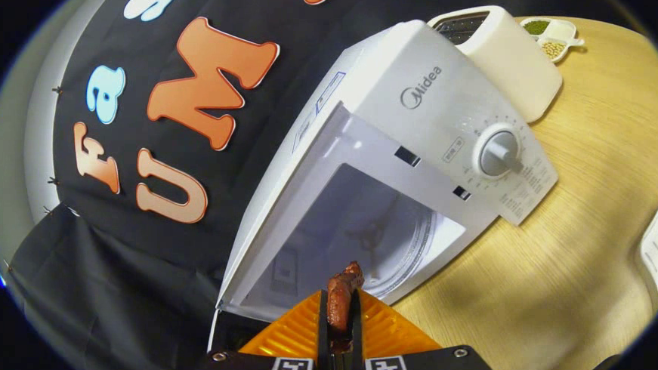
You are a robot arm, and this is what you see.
Operator: Is the white toaster at <503, 57> nearer the camera than the round dial at <498, 153> is? Return a boolean.
Robot: False
Operator: Find the real distance, not the image one, between the round dial at <498, 153> and the white microwave at <406, 159>. [cm]
Robot: Roughly 7.3 cm
Operator: Judging from the image, how far is the black cloth wall at <148, 227> from the surface at <291, 75> (cm)?
Robot: Roughly 82.2 cm
Operator: Guess how far the white microwave at <406, 159> is from the lens. [cm]
Robot: Roughly 18.4 cm
